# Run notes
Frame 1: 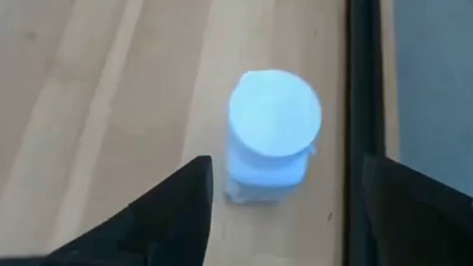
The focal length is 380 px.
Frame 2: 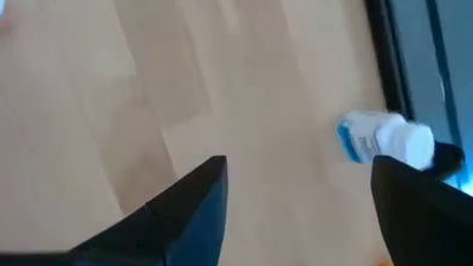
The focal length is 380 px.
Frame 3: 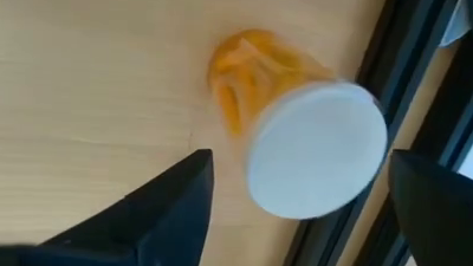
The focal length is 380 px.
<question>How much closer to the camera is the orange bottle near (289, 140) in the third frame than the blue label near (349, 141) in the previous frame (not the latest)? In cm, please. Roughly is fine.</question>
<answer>27 cm</answer>
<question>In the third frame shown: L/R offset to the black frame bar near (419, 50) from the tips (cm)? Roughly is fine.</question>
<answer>Right 6 cm</answer>
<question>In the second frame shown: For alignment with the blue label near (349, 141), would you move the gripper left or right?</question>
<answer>Right</answer>
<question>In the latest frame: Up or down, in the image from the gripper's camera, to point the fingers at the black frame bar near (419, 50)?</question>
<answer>Up</answer>
